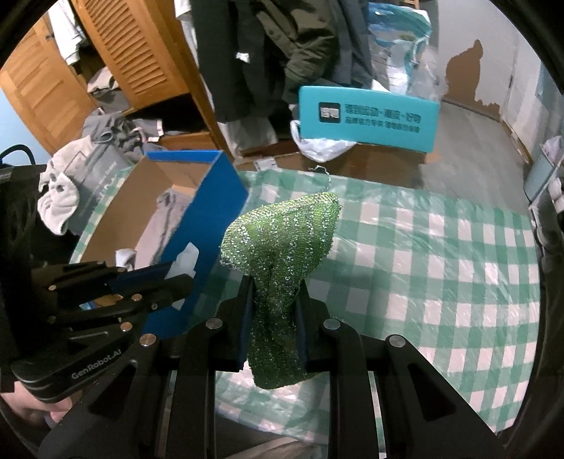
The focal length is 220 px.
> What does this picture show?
A black gripper holds a sparkly green cloth over a checked surface, with boxes and clothes around it.
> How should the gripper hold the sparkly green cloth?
Pinch it firmly between the fingers, since it is soft and can bend or slip.
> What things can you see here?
Glittery cloth, checked surface, boxes, clothes, black gripper
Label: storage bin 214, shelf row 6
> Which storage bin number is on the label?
The label says storage bin 214.
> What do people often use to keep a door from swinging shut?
A doorstop
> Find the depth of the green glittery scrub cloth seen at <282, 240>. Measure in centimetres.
11
